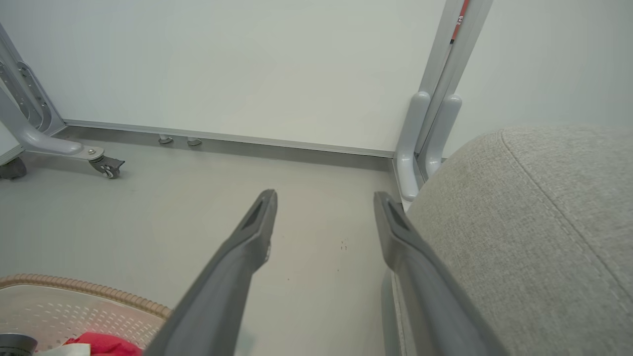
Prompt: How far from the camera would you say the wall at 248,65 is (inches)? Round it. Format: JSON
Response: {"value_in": 20}

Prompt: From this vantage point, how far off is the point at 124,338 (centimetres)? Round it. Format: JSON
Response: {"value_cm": 31}

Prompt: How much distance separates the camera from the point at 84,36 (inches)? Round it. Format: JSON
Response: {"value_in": 20}

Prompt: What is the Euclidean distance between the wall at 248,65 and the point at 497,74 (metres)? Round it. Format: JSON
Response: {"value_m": 0.51}

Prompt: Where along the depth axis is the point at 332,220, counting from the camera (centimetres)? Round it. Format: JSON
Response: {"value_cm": 53}

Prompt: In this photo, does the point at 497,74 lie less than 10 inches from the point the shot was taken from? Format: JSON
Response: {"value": false}

